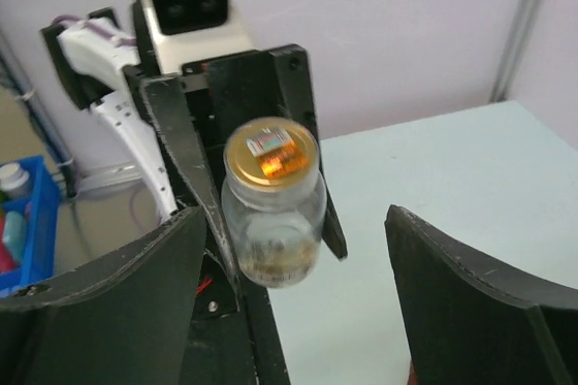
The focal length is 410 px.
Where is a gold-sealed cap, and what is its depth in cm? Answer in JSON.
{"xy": [270, 153], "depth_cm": 16.7}
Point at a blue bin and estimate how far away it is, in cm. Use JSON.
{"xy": [37, 267], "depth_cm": 61.8}
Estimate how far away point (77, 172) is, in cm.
84.5
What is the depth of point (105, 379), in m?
0.074
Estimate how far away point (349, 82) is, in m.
0.898
